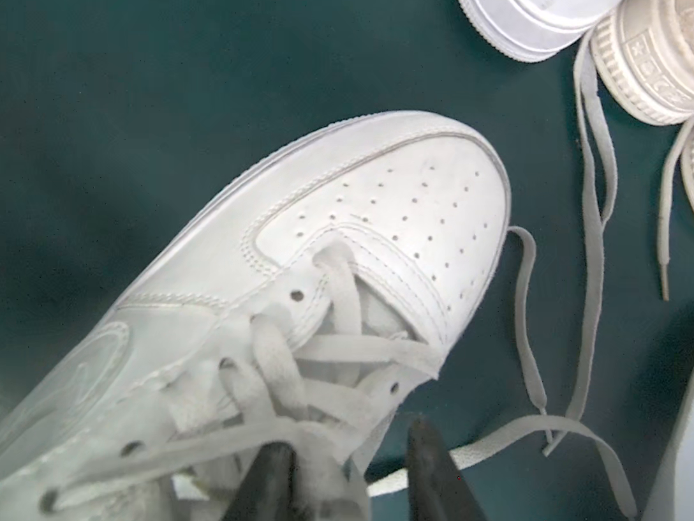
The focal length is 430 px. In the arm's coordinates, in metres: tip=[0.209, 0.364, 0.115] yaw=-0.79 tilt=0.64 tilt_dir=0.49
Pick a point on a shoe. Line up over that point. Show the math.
Shoe: at (349, 223)
Spot straight below the gripper: (338, 447)
Error right in the image ~ 0.011 m
Error up in the image ~ 0.051 m
Image right, in the arm's axes = (cos(yaw), sin(yaw)) = (cos(-0.79), sin(-0.79)) = (0.704, -0.710)
Image up, in the arm's axes = (-sin(yaw), cos(yaw)) = (0.710, 0.704)
Move = error right * image right + error up * image up = 0.011 * (0.704, -0.710) + 0.051 * (0.710, 0.704) = (0.044, 0.028) m
New position = tip + move = (0.209, 0.364) + (0.044, 0.028) = (0.253, 0.392) m
Length of the move = sqrt(0.044**2 + 0.028**2) = 0.052 m
Lined up before the move (within 0.02 m)? 0.052 >= 0.02, so no
